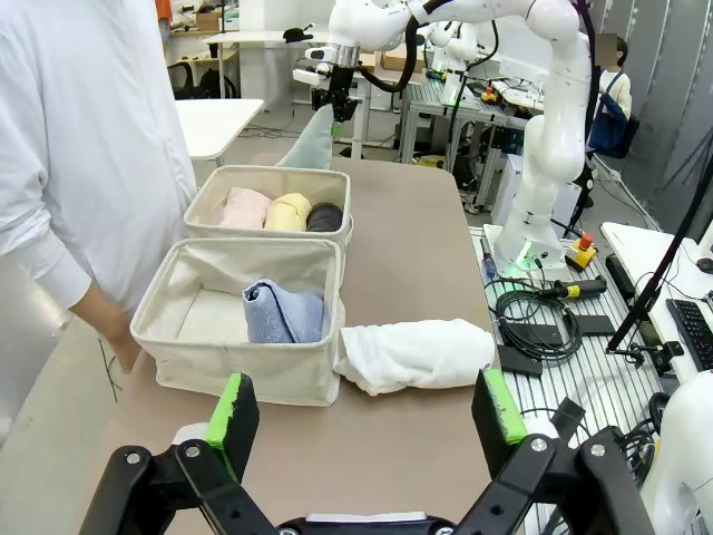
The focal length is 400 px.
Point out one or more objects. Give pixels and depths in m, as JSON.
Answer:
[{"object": "dark grey towel", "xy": [325, 217], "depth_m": 0.758}]

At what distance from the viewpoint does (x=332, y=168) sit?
1.089 meters

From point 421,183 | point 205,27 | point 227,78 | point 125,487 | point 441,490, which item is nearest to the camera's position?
point 125,487

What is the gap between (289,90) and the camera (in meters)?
4.028

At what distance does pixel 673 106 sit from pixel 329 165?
123.17 inches

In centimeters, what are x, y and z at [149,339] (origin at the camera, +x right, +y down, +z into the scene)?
(-26.6, 8.7, 47.4)

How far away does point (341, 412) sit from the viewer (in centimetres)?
55.3

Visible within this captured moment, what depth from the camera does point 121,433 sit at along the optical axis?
484 mm

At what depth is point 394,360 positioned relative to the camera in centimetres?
54.7

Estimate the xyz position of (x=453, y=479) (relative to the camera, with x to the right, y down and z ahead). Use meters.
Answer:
(0.134, 0.280, 0.485)

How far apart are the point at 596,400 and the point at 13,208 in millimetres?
1140

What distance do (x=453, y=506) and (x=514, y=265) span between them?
28.99 inches

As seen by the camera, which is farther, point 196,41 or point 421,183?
point 196,41

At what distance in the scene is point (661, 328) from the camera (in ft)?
2.734

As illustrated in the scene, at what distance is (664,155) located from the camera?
2566mm

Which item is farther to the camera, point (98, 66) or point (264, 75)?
point (264, 75)

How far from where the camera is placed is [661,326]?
2.751ft

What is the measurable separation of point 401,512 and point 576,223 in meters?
2.808
